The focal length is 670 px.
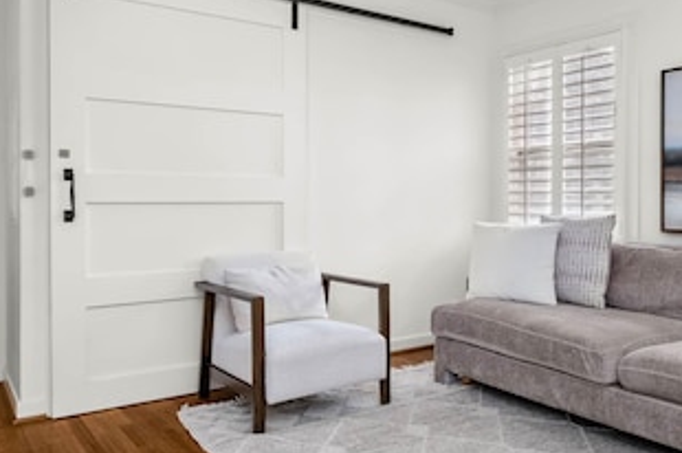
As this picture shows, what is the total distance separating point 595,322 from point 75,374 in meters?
2.49

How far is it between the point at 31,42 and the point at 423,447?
8.55 ft

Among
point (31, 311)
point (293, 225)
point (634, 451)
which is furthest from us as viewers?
point (293, 225)

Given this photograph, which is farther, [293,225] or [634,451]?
[293,225]

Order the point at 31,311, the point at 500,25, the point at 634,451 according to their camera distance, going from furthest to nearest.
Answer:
1. the point at 500,25
2. the point at 31,311
3. the point at 634,451

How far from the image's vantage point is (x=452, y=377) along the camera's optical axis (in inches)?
146

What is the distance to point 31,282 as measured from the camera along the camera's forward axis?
3388 mm

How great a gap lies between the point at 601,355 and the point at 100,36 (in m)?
2.81

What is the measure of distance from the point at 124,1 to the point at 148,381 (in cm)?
194

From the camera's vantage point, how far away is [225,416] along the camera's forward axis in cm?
331

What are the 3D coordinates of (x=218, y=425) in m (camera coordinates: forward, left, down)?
(3.19, 0.53, 0.90)

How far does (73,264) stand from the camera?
341cm

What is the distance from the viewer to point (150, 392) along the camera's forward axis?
11.9 ft

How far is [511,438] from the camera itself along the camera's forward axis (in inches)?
113

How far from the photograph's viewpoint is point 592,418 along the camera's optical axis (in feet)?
9.10

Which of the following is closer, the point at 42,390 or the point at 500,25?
the point at 42,390

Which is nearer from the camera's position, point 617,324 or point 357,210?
point 617,324

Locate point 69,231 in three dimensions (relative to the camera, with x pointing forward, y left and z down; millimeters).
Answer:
(3391, 1271, 17)

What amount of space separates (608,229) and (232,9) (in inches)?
95.4

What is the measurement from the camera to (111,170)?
3.49 metres

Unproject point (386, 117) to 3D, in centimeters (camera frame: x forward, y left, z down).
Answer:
(440, -32, -73)

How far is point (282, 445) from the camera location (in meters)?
2.91

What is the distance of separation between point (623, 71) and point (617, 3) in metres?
0.45
